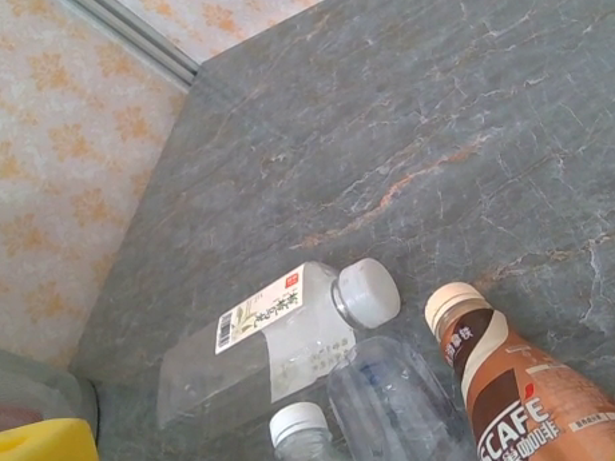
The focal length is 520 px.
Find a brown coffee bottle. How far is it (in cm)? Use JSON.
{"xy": [528, 446], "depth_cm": 18.8}
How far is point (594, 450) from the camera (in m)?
0.18
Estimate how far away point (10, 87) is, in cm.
66.7
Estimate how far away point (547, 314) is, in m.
0.27
